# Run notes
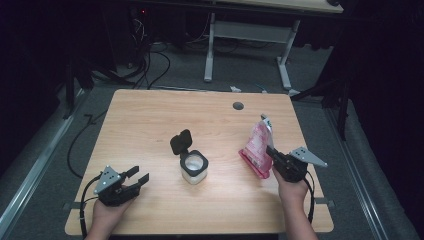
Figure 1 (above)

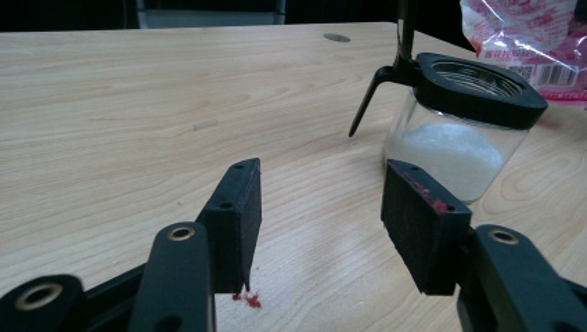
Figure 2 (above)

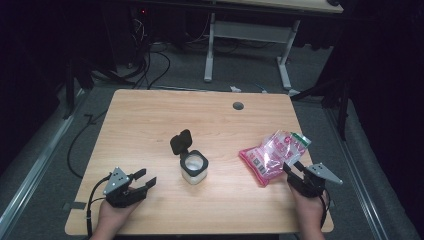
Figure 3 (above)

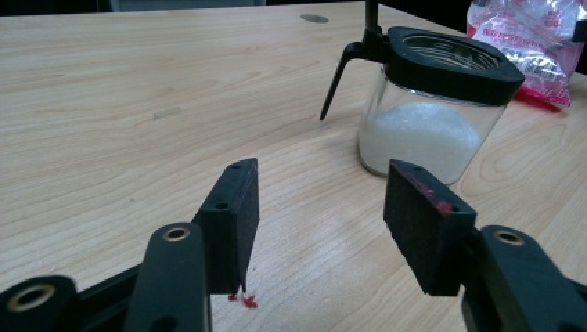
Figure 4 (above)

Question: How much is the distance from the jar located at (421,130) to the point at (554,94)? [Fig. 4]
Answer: 0.261 metres.

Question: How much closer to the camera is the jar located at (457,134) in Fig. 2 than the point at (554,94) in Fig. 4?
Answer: 0.140 metres.

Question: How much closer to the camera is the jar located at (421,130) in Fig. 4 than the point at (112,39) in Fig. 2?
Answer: 0.198 metres.

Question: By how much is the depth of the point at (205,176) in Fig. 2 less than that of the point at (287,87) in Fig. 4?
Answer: 0.090 metres.

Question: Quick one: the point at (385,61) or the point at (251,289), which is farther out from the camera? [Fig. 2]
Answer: The point at (385,61).

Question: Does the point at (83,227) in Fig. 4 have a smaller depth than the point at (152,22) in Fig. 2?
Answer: Yes.

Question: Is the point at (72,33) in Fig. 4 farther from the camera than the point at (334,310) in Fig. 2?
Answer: Yes.

